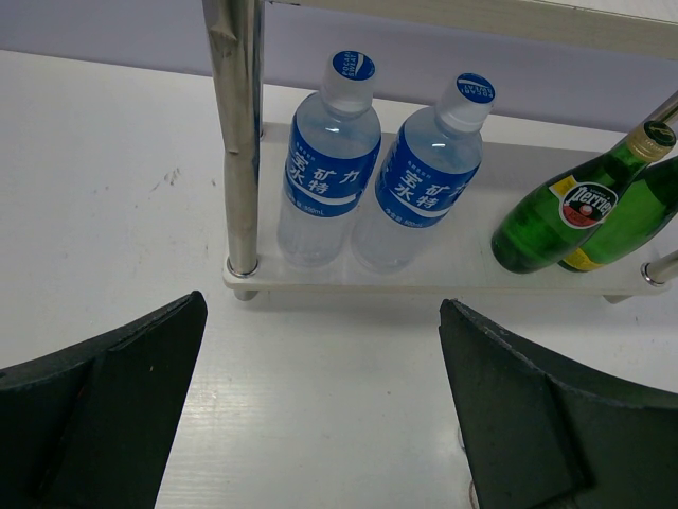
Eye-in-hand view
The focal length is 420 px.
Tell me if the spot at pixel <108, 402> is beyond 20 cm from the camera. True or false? False.
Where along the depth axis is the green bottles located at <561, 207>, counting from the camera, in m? Approximately 0.351 m.
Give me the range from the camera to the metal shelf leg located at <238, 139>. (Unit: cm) Approximately 22.3 cm.
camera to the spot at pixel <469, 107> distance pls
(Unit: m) Approximately 0.240 m.
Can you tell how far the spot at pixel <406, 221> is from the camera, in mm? Approximately 320 mm.
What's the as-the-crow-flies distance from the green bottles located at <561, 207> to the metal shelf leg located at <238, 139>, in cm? Approximately 27.6 cm.
